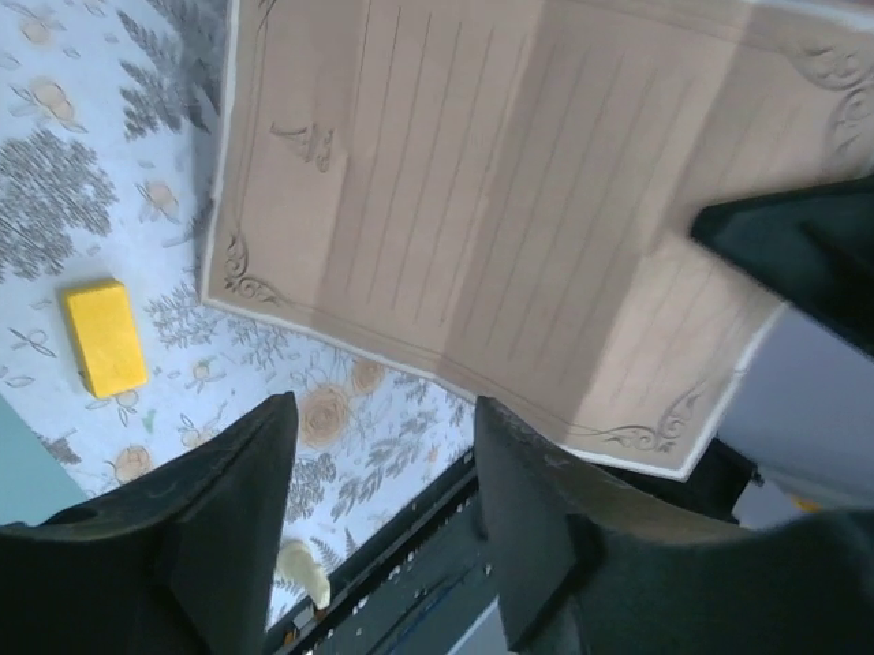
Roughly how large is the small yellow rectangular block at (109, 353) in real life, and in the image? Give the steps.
Physical size: about 5.1 cm
Edge pixels: (92, 286), (119, 392)
Apparent size = sqrt((119 - 92)^2 + (392 - 286)^2) = 109 px
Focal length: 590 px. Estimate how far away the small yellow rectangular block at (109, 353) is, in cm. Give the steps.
Depth = focal length * physical size / apparent size = 590 * 5.1 / 109 = 27.6 cm
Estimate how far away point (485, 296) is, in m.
0.253
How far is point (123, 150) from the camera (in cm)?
26.9
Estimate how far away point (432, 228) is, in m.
0.248
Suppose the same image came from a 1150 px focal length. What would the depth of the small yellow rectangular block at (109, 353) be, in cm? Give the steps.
Depth = focal length * physical size / apparent size = 1150 * 5.1 / 109 = 53.8 cm
